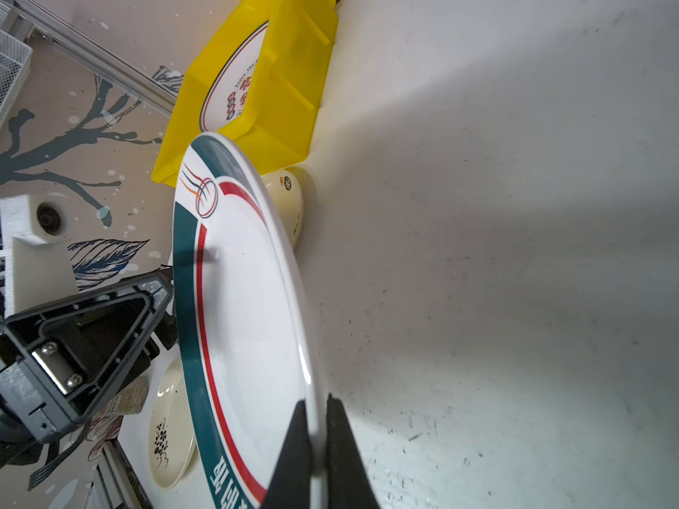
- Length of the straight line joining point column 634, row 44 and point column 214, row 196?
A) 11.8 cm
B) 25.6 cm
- B
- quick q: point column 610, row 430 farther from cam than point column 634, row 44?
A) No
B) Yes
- A
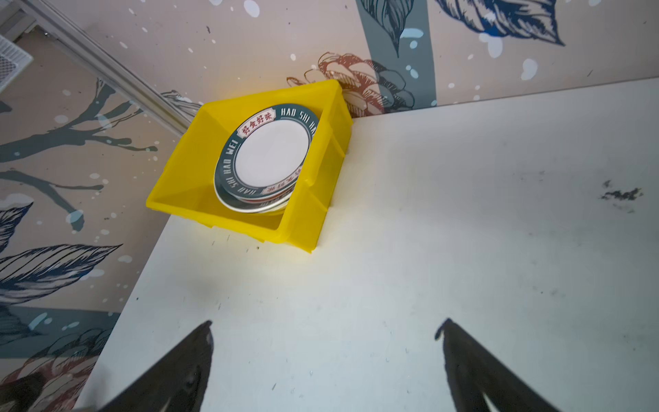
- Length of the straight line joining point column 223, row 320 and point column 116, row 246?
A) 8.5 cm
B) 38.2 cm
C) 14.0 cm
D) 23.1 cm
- B
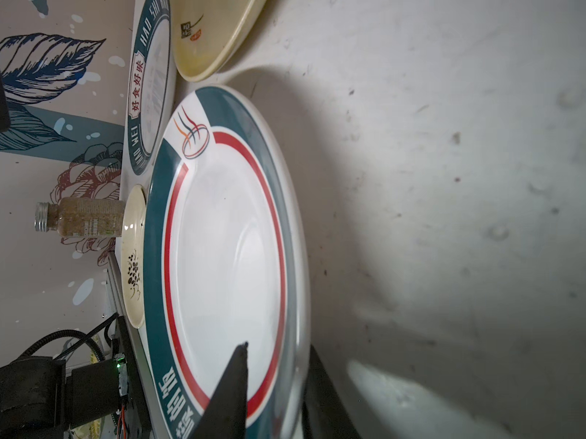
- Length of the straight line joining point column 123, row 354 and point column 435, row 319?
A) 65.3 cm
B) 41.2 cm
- B
